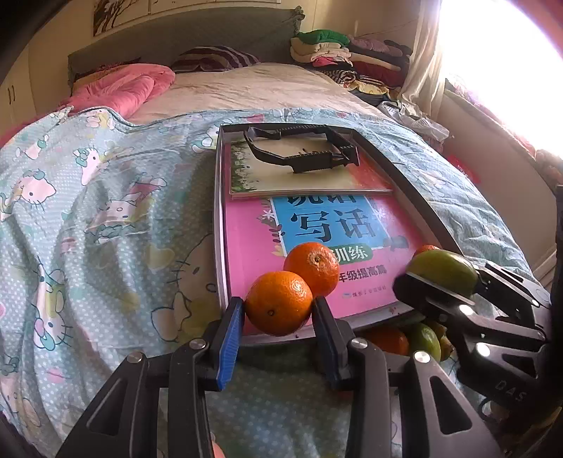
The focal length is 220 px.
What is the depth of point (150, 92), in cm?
55.0
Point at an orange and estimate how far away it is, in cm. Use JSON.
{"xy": [278, 305], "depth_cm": 10.9}
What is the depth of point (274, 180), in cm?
23.4
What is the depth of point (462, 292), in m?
0.091
